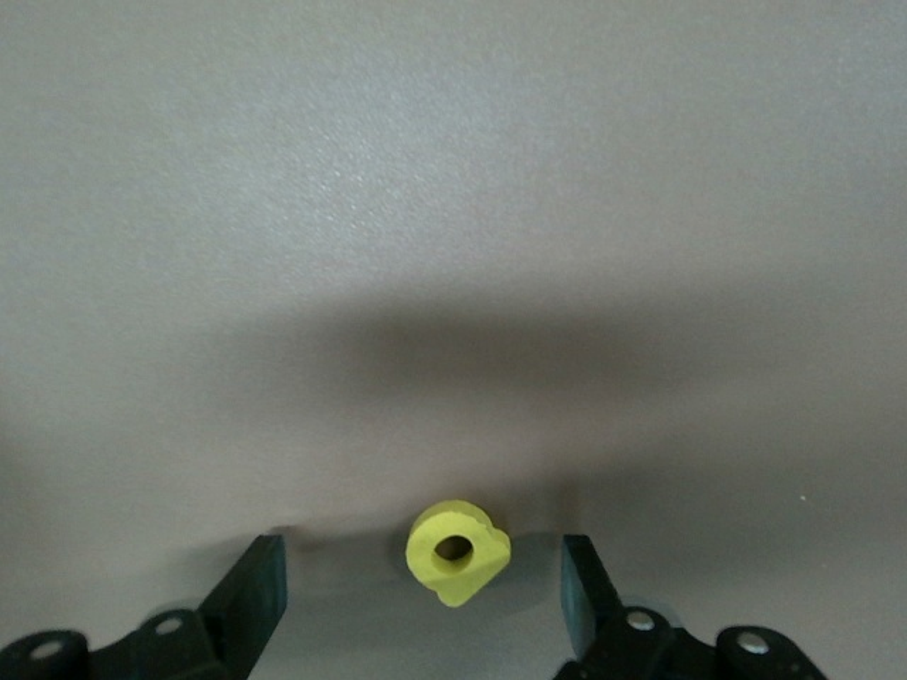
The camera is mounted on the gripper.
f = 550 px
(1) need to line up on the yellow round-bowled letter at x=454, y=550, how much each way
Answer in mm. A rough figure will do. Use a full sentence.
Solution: Getting the TCP in line with the yellow round-bowled letter at x=454, y=550 takes 9mm to the right and 7mm up.
